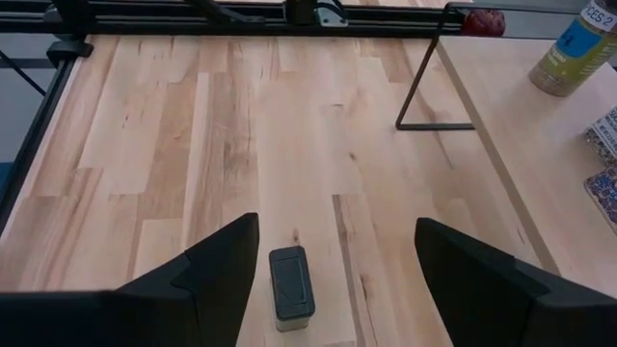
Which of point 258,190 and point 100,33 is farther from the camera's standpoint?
point 100,33

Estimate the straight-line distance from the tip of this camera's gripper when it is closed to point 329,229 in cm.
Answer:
26.8

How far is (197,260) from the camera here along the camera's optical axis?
0.070 meters

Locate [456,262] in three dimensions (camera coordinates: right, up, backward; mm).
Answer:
(39, -23, -82)

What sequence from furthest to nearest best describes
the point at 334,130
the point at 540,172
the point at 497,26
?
the point at 497,26
the point at 334,130
the point at 540,172

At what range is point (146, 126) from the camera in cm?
42.7

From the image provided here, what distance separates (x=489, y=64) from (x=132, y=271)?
0.440 metres

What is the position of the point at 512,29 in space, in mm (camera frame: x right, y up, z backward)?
(340, 246, -517)

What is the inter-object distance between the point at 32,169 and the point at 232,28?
363 mm

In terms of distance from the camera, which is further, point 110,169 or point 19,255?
point 110,169

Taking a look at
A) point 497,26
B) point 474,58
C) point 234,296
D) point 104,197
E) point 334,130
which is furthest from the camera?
point 497,26

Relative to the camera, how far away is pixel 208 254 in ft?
0.240

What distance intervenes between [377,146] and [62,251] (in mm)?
400

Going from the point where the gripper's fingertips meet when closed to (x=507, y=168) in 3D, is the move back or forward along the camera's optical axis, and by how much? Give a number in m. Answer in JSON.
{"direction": "forward", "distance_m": 0.150}

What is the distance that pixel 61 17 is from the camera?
19.53 inches

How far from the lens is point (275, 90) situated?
489 millimetres

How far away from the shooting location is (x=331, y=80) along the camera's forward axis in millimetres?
514

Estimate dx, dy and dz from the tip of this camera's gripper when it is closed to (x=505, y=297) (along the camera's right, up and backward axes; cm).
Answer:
(3.1, -0.7, 4.4)

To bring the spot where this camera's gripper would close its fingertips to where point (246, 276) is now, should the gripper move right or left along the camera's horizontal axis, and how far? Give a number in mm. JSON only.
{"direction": "left", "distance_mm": 29}

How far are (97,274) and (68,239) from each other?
0.184ft

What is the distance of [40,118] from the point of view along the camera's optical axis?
16.42 inches

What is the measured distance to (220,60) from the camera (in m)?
0.514

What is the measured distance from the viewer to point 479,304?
7.3 cm

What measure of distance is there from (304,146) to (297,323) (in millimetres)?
236

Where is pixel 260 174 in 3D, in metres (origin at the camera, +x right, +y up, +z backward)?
(-0.063, 0.001, -0.405)

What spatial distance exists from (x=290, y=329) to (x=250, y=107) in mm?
307

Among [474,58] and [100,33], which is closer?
[474,58]
